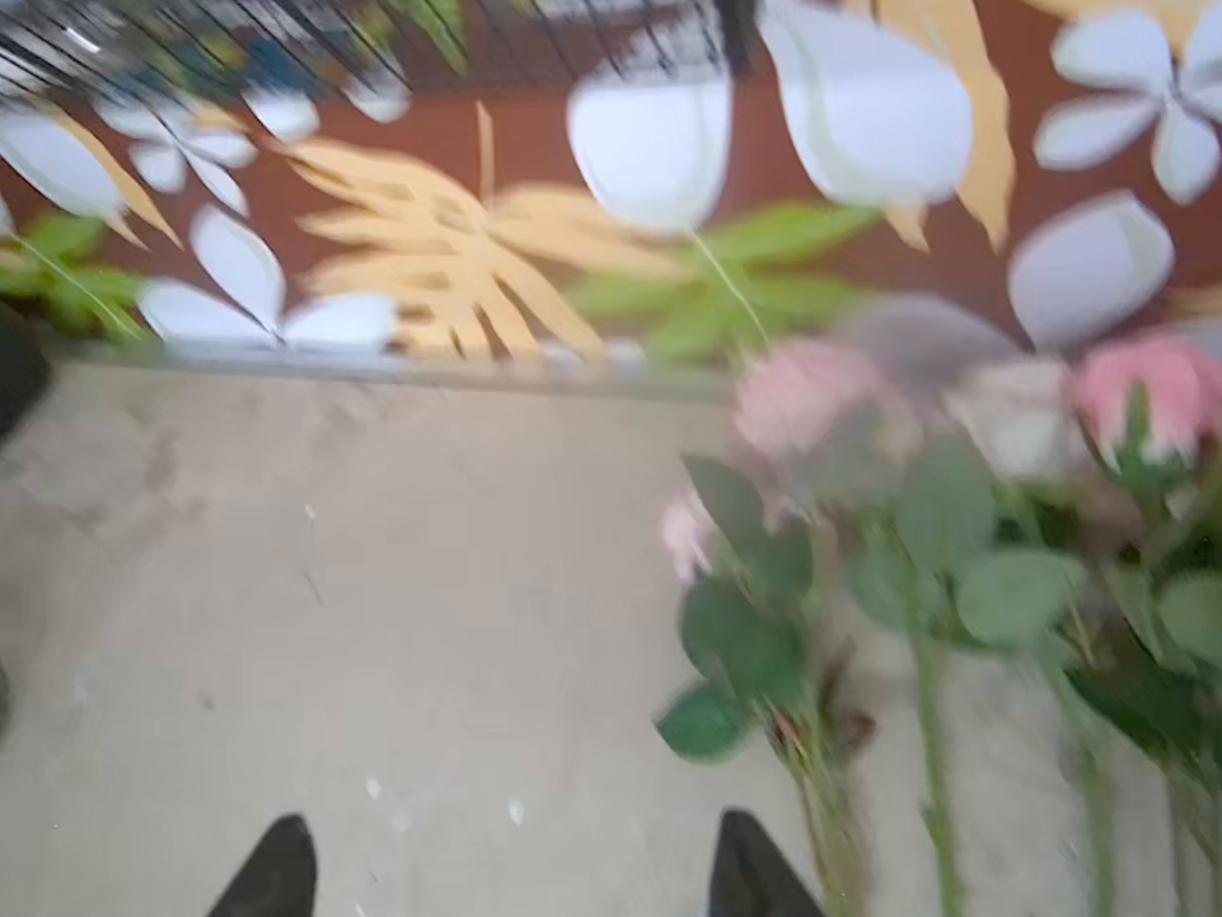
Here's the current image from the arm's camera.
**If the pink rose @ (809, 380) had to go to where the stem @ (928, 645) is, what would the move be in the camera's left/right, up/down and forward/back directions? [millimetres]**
62 mm right, 113 mm down and 19 mm forward

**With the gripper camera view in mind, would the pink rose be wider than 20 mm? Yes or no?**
Yes

